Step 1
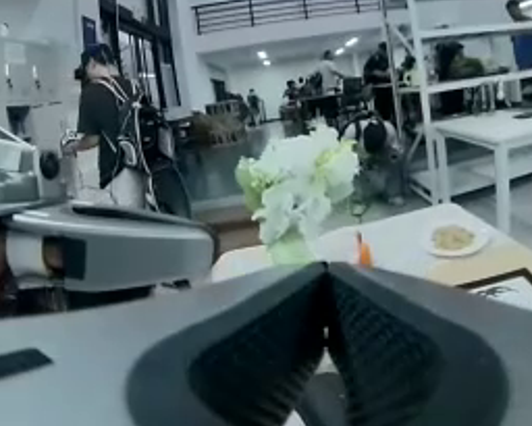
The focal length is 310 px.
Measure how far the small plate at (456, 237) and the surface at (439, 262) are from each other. 8.0 cm
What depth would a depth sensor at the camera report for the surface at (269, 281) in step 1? 10.8 cm
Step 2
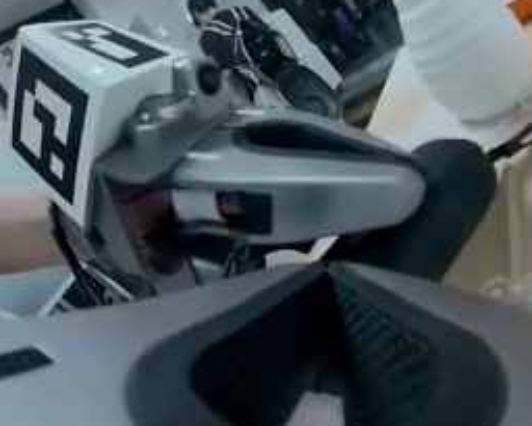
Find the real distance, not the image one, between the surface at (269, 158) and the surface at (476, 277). 13.7 cm
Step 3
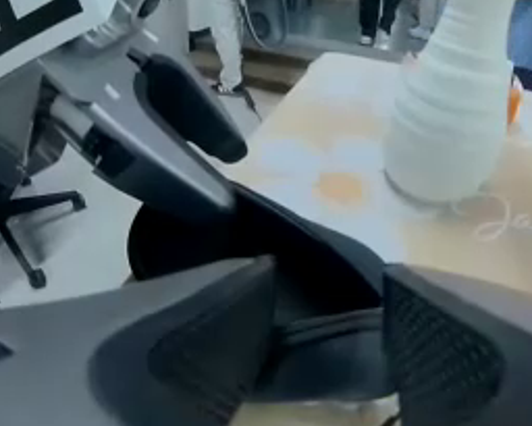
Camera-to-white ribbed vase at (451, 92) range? 17.6 cm
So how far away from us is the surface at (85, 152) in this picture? 14.8 cm
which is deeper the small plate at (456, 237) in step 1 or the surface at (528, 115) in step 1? the surface at (528, 115) in step 1
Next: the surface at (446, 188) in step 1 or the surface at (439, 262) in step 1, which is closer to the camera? the surface at (439, 262) in step 1
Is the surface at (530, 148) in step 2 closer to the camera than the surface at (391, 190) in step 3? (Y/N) Y
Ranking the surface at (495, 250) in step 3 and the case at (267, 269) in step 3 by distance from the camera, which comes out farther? the surface at (495, 250) in step 3
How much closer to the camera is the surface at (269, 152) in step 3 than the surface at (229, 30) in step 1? 353.6 cm
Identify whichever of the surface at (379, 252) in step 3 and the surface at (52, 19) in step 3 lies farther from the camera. the surface at (379, 252) in step 3
